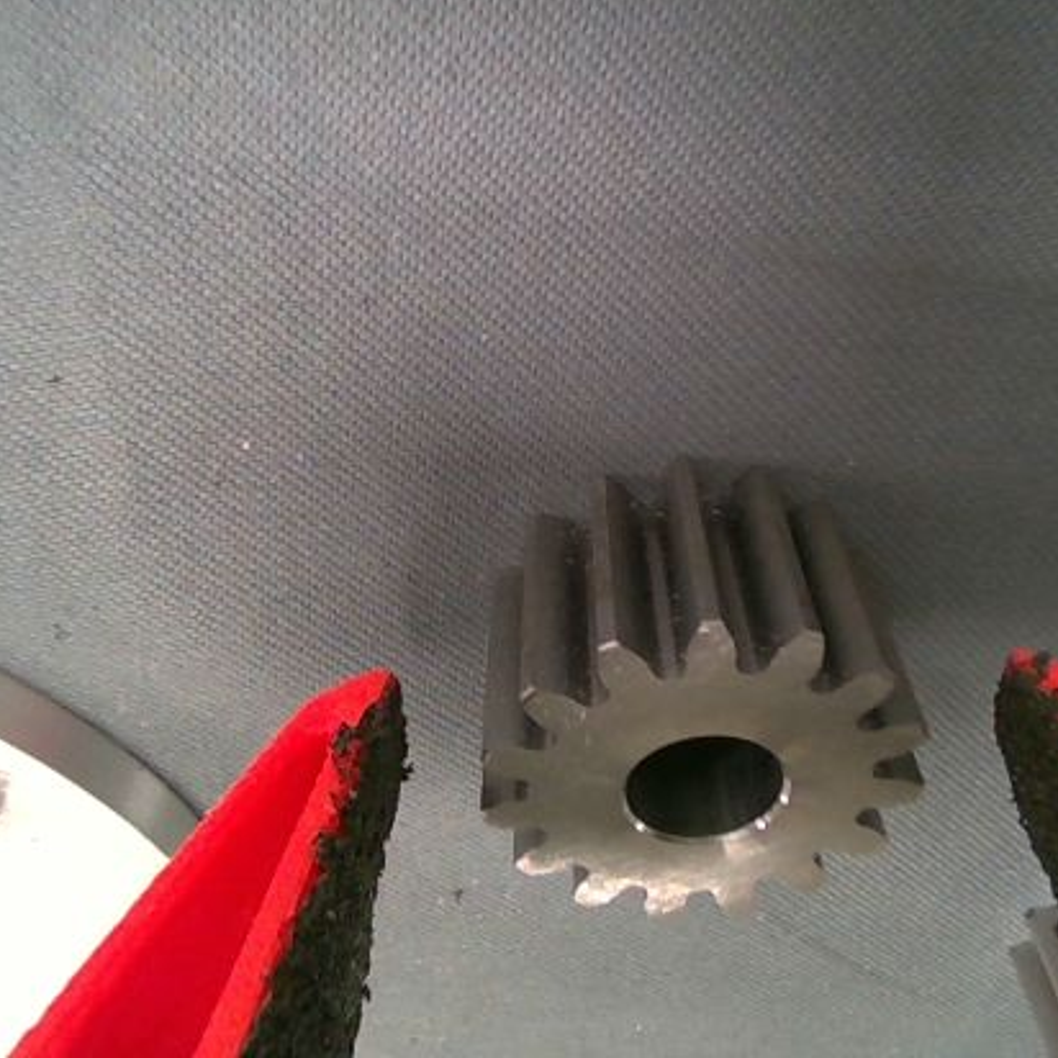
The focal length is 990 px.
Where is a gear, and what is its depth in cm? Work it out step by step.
Location: (697, 725)
Edge pixels: (487, 681), (913, 694)
Size in pixels = sqrt((913 - 487)^2 + (694 - 681)^2) = 426 px
Physical size ≈ 3.8 cm
Depth = focal length * physical size / size in pixels = 990 * 3.8 / 426 = 8.8 cm
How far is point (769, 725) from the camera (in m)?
0.083
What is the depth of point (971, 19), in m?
0.084
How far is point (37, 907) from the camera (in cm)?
12.3
